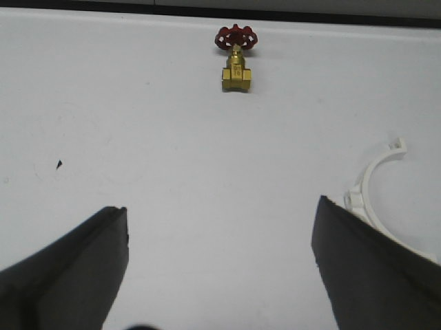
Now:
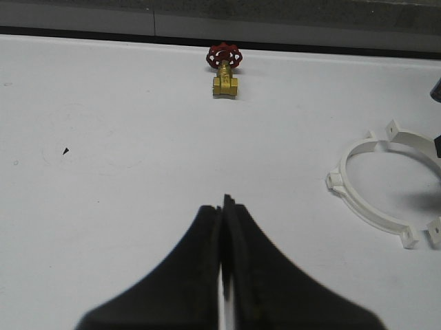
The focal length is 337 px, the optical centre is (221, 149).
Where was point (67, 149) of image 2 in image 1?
[61, 162]
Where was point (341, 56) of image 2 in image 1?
[375, 29]
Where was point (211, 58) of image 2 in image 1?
[221, 39]
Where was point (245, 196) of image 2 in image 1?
[255, 220]
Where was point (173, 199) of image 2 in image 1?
[177, 224]
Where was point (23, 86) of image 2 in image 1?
[8, 79]
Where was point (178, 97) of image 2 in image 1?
[183, 90]
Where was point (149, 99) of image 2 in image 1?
[150, 94]
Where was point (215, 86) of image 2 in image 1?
[224, 80]
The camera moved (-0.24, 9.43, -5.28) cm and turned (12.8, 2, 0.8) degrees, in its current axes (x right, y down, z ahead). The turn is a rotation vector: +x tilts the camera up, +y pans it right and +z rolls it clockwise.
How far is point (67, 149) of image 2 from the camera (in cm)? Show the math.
Match in image 1: (61, 162)
Lens distortion: small
Corrected for the turn = (61, 162) rotated by (-12.8, -2, -0.8) degrees = (41, 243)
Disparity in y = 243 - 149 = 94 px
Pixels from centre = 243 - 149 = 94 px
Depth = (focal length * move down - pixels from centre * move ahead) / disparity = (337 * 9.43 - 94 * (-5.28)) / 94 = (3177.91 - (-496.32)) / 94 = 3674.23 / 94 = 39.1 cm
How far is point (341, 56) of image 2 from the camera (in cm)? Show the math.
Match in image 1: (375, 29)
Lens distortion: small
Corrected for the turn = (375, 29) rotated by (-12.8, -2, -0.8) degrees = (352, 108)
Disparity in y = 108 - 56 = 52 px
Pixels from centre = 108 - 149 = -41 px
Depth = (focal length * move down - pixels from centre * move ahead) / disparity = (337 * 9.43 - (-41) * (-5.28)) / 52 = (3177.91 - 216.48) / 52 = 2961.43 / 52 = 57.0 cm
